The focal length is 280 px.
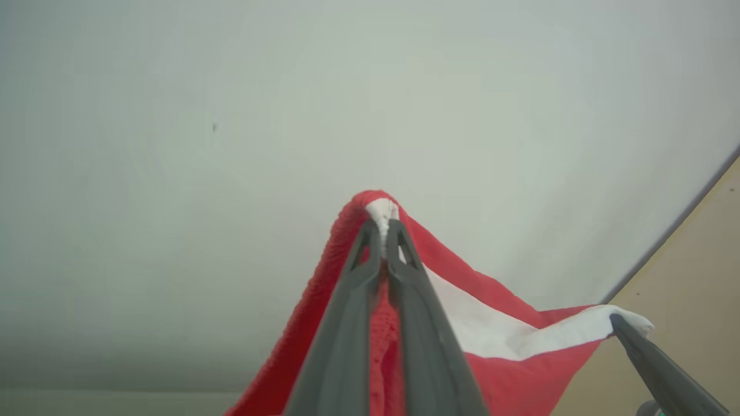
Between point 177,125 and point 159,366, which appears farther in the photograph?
point 159,366

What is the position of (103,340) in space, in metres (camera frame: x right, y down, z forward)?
(-0.349, 0.159, 0.345)

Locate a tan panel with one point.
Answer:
(682, 289)

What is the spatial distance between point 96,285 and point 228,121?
0.822ft

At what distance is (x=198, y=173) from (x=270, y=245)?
129 millimetres

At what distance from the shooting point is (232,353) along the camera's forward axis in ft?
1.468

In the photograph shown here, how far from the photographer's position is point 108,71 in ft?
0.778

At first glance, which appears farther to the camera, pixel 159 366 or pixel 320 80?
pixel 159 366

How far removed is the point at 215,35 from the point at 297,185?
0.575ft

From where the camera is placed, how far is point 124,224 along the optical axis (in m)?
0.298

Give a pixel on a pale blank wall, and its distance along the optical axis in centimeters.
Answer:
(289, 116), 32.0 centimeters

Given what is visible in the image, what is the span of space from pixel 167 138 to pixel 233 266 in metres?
0.177

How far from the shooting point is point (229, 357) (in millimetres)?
448

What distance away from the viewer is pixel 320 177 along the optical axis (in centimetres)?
37.0

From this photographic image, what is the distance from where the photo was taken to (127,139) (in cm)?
26.6

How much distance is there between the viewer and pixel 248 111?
0.300 metres

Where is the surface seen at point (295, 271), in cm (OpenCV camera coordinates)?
(-11.5, 8.1, 42.5)

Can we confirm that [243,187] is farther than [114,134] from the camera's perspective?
Yes

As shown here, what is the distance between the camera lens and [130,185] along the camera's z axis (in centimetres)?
28.5
